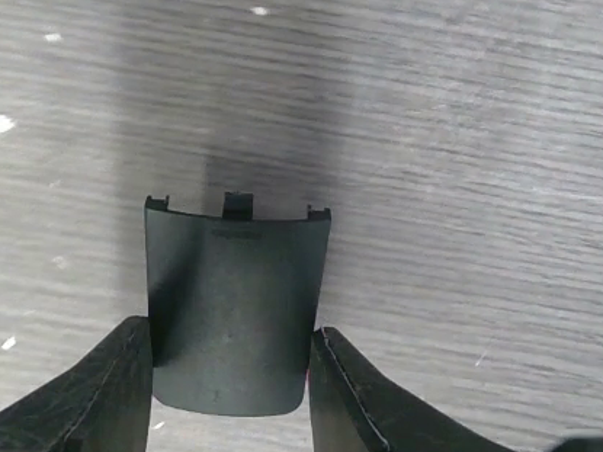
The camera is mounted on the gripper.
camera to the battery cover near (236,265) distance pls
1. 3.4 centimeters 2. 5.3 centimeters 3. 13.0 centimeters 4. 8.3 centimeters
3
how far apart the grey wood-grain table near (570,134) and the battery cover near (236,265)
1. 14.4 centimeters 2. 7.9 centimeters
2
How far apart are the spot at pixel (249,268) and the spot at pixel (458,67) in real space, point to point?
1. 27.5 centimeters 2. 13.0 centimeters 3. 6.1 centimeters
3
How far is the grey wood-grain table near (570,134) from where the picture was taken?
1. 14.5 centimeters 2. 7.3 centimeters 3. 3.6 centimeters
1
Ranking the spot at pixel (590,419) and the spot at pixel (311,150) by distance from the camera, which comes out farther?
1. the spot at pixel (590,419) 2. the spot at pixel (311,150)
1
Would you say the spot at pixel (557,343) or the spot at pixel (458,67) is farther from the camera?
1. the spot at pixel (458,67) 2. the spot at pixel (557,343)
2
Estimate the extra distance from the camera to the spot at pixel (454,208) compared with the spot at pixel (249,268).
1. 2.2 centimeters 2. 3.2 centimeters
1
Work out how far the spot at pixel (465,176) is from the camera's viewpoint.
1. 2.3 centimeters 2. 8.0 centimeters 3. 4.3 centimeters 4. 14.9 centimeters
4
